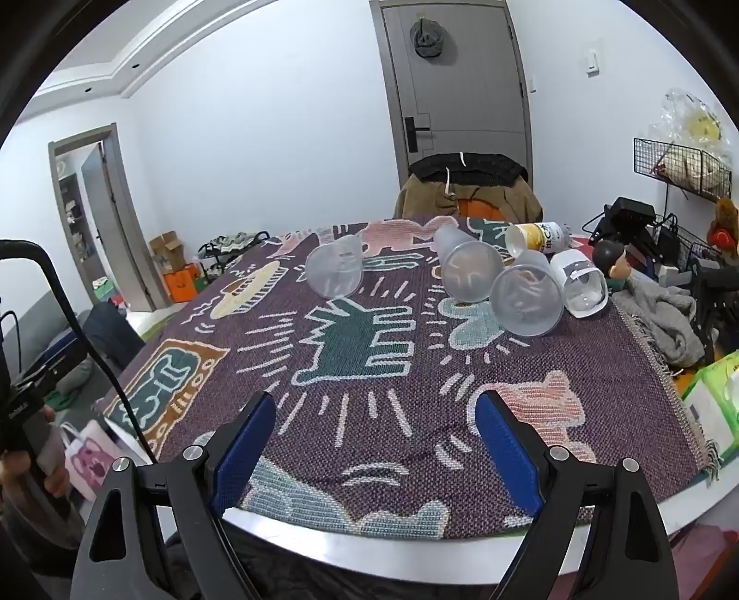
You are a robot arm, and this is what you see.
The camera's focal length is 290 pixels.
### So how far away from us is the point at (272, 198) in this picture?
Approx. 74.6 inches.

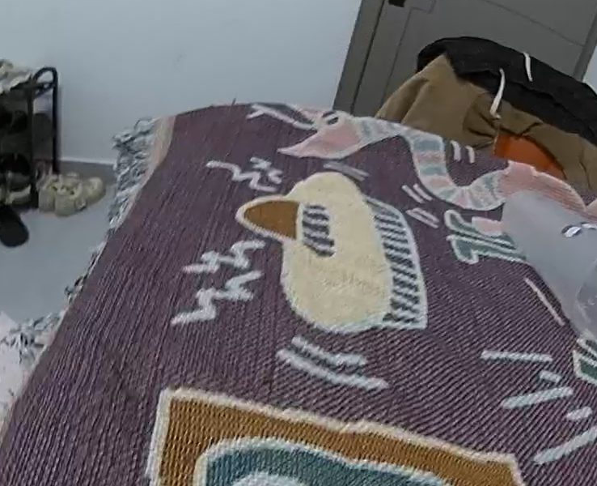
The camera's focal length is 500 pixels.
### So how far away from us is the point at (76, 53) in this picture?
Approx. 64.9 inches.

